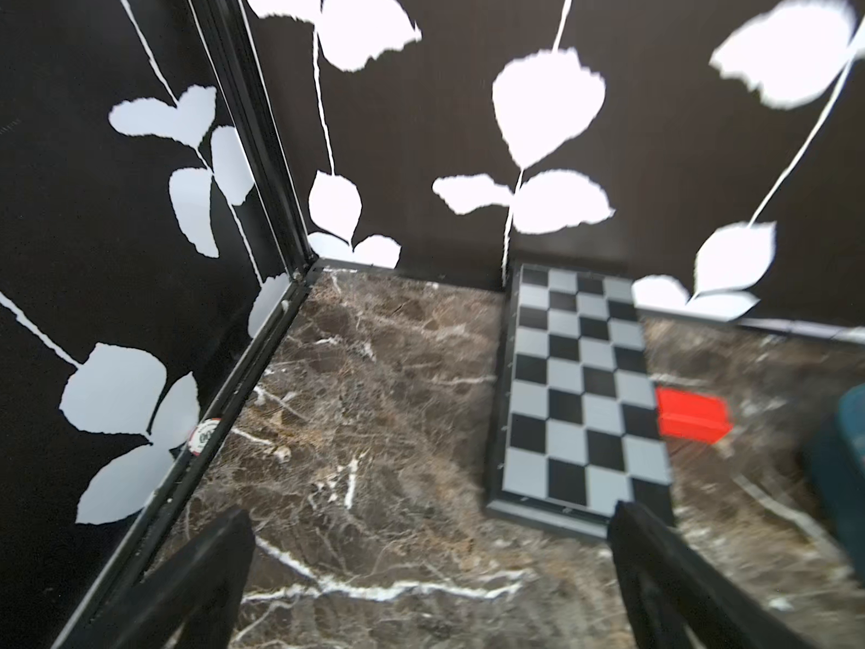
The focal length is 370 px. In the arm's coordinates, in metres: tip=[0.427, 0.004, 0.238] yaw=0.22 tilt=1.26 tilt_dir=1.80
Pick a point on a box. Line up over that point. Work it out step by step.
Box: at (841, 492)
Where the gripper would land: (427, 635)
Offset right in the picture: about 0.319 m
Offset up in the picture: about 0.077 m
Picture right, in the arm's axes = (cos(yaw), sin(yaw)) = (cos(0.22), sin(0.22)) = (0.976, 0.218)
Picture up, in the arm's axes = (-sin(yaw), cos(yaw)) = (-0.218, 0.976)
Move = offset right * picture right + offset up * picture up = 0.319 * (0.976, 0.218) + 0.077 * (-0.218, 0.976) = (0.295, 0.145) m
Target = tip + move = (0.427, 0.004) + (0.295, 0.145) = (0.722, 0.149) m
Length of the move = sqrt(0.295^2 + 0.145^2) = 0.329 m
Lined up before moving (within 0.02 m)? 0.329 >= 0.02, so no
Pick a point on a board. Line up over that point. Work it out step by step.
Board: at (581, 389)
Where the gripper would land: (427, 635)
Offset right in the picture: about 0.143 m
Offset up in the picture: about 0.164 m
Picture right, in the arm's axes = (cos(yaw), sin(yaw)) = (cos(0.22), sin(0.22)) = (0.976, 0.218)
Picture up, in the arm's axes = (-sin(yaw), cos(yaw)) = (-0.218, 0.976)
Move = offset right * picture right + offset up * picture up = 0.143 * (0.976, 0.218) + 0.164 * (-0.218, 0.976) = (0.104, 0.191) m
Target = tip + move = (0.427, 0.004) + (0.104, 0.191) = (0.531, 0.195) m
Length of the move = sqrt(0.104^2 + 0.191^2) = 0.217 m
Lined up before moving (within 0.02 m)? 0.217 >= 0.02, so no
